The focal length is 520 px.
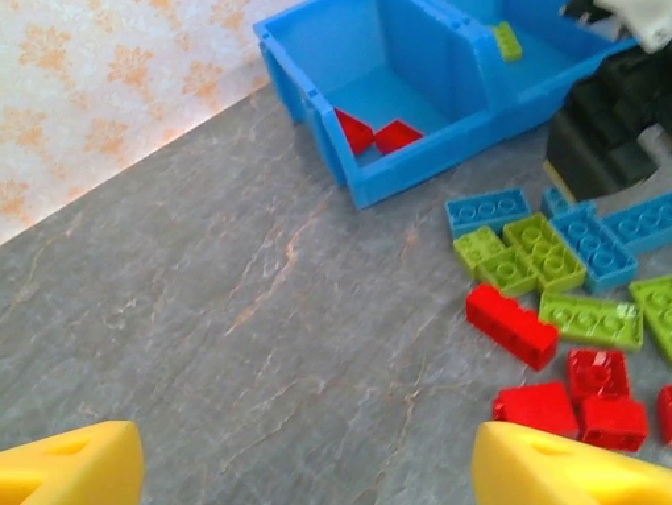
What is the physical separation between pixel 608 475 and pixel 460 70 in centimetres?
45.7

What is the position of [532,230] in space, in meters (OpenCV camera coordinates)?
(0.154, -0.017, 0.416)

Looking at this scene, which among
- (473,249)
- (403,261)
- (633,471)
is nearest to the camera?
(633,471)

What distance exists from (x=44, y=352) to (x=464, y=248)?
40.2 cm

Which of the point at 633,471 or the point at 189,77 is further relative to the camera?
the point at 189,77

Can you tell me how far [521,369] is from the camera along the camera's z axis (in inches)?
14.68

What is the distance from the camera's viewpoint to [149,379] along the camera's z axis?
435 mm

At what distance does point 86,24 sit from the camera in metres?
0.55

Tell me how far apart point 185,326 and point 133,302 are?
0.233 feet

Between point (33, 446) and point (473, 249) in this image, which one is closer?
point (33, 446)

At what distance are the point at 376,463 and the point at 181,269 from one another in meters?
0.27

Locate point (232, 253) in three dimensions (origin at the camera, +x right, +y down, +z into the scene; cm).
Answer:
(-10.2, 0.1, 50.6)

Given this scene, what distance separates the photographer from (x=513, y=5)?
62.4cm

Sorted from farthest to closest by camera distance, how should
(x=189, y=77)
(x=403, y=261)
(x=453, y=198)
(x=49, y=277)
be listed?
(x=189, y=77)
(x=49, y=277)
(x=453, y=198)
(x=403, y=261)

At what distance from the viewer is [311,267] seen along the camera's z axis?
18.66 inches

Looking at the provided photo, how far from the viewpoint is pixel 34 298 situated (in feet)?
1.74

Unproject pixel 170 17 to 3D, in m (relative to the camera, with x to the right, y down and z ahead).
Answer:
(-0.196, -0.278, 0.599)

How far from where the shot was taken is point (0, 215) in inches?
23.92

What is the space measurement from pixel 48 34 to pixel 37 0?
3.5 centimetres

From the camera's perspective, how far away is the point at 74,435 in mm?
80

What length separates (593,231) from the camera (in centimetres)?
40.8

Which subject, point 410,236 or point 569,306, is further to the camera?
point 410,236

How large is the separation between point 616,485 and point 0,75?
25.54 inches
